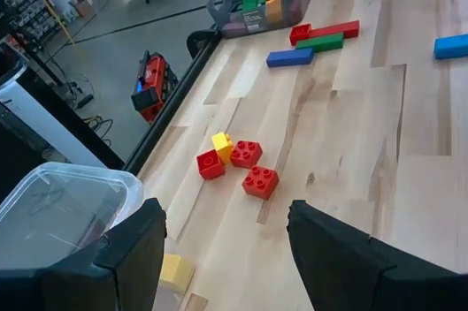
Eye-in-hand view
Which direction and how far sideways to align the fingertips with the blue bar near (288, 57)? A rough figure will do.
Should be 13 centimeters to the right.

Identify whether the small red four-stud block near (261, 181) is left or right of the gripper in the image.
Right, no doubt.

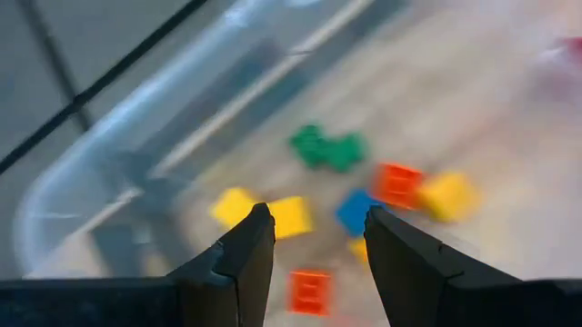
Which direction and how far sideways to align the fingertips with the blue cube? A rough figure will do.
Should be 4 centimeters to the right.

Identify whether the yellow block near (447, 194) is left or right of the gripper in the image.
Right, no doubt.

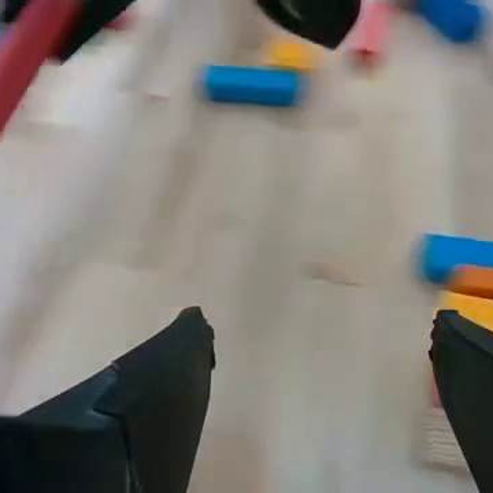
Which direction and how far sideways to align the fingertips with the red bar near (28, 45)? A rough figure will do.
Should be 9 centimeters to the left.

